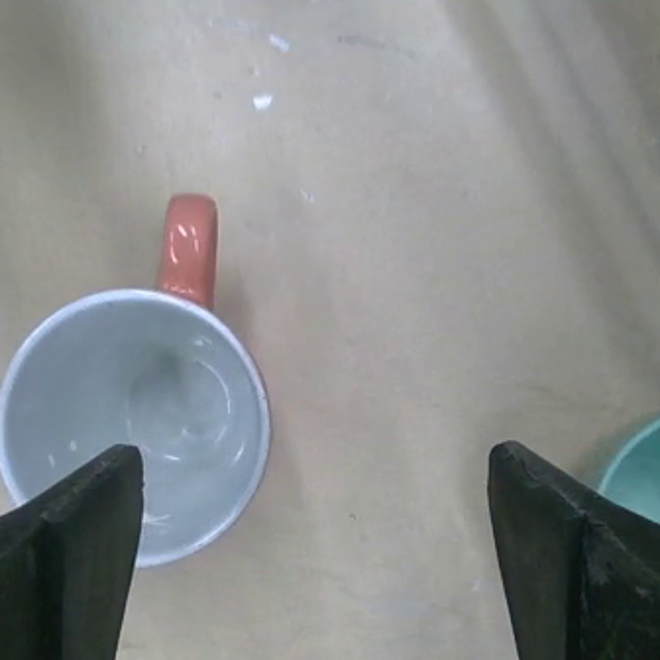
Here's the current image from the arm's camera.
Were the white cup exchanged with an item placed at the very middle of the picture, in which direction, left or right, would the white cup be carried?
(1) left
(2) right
(2)
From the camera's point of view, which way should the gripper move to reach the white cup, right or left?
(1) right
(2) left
(2)
